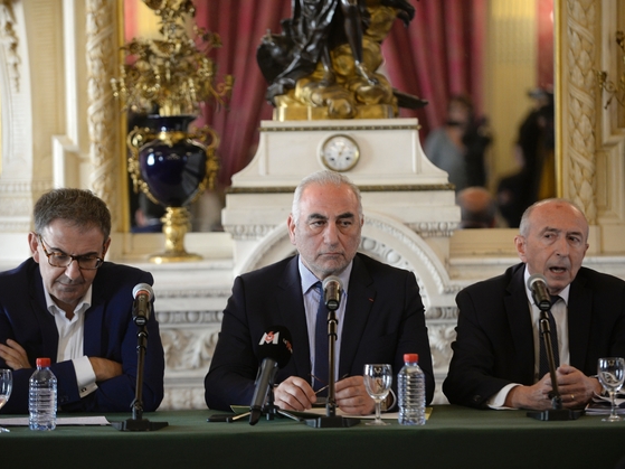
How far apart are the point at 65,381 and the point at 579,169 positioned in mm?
7534

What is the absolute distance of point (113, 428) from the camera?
19.3ft

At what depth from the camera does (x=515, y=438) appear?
5.63 meters

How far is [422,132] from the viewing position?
563 inches

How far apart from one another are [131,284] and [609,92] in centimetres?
699

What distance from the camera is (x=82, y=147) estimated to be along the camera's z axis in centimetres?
1391

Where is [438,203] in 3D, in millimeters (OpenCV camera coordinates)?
(699, -173, 12211)

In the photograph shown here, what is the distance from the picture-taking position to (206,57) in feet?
44.3

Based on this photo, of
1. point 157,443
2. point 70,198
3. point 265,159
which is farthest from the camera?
point 265,159

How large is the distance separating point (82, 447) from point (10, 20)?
28.1 feet

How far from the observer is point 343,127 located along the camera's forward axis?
12422 mm

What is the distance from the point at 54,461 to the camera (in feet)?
18.2

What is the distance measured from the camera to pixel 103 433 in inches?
222

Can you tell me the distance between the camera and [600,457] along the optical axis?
5.63 meters

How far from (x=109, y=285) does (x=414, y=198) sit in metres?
5.04

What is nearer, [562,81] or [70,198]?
[70,198]

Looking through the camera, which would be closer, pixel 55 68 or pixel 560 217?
pixel 560 217

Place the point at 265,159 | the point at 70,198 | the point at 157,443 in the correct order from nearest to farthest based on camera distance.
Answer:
the point at 157,443 < the point at 70,198 < the point at 265,159

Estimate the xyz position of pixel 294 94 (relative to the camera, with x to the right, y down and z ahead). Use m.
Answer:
(-0.11, -0.83, 13.10)

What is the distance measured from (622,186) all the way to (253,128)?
2408mm

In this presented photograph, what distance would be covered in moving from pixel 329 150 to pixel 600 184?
2.43 metres

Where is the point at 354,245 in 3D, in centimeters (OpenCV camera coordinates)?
(14, 4, 714)

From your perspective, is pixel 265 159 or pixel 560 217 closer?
pixel 560 217
